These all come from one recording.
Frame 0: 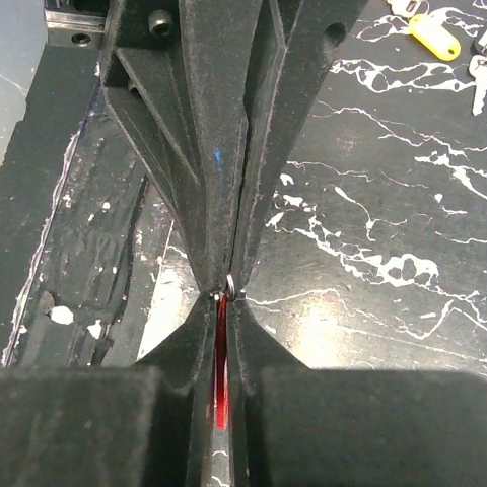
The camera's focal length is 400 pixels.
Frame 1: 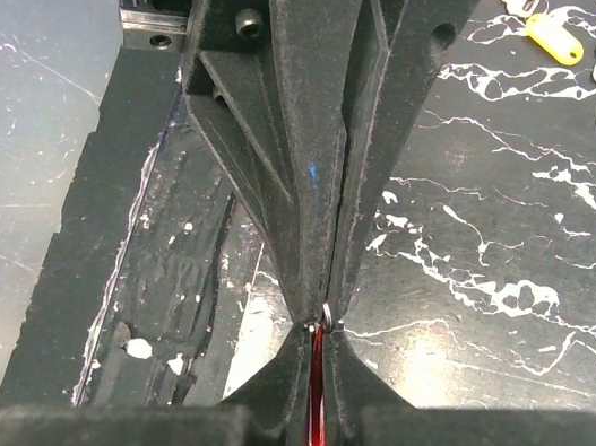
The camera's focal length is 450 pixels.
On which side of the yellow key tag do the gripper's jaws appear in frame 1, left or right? Left.
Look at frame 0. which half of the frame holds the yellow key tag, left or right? Right.
